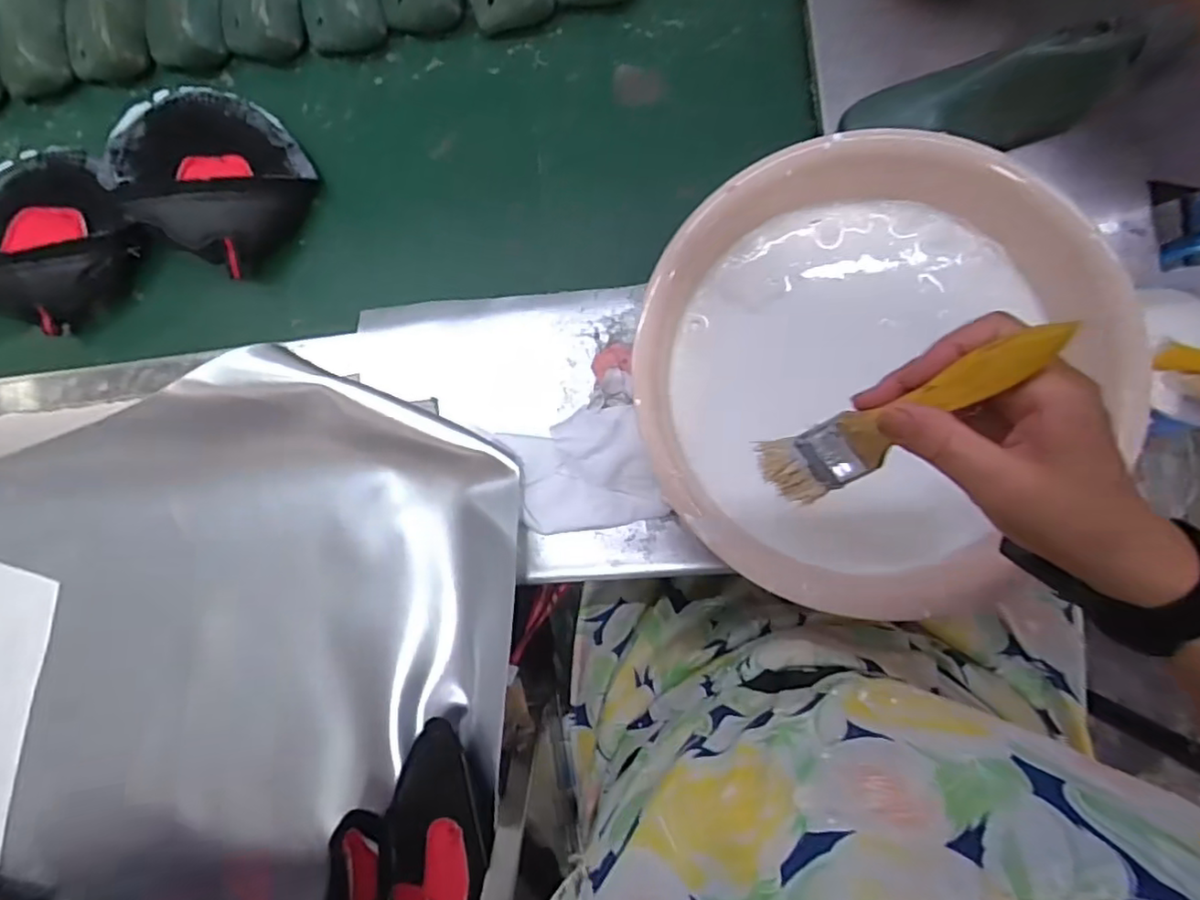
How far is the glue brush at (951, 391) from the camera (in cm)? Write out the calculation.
Edges: (760, 471), (1076, 332)
Physical size across the view: about 16.4 cm
Size in pixels = sqrt((1076 - 760)^2 + (471 - 332)^2) = 345 px
Focal length: about 630 px
Distance = focal length * physical size / size in pixels = 630 * 16.4 / 345 = 29.9 cm
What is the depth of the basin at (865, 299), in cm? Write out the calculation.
Edges: (632, 376), (1149, 376)
Physical size across the view: about 36.8 cm
Size in pixels = 1149 - 632 = 517 px
Distance = focal length * physical size / size in pixels = 630 * 36.8 / 517 = 44.8 cm
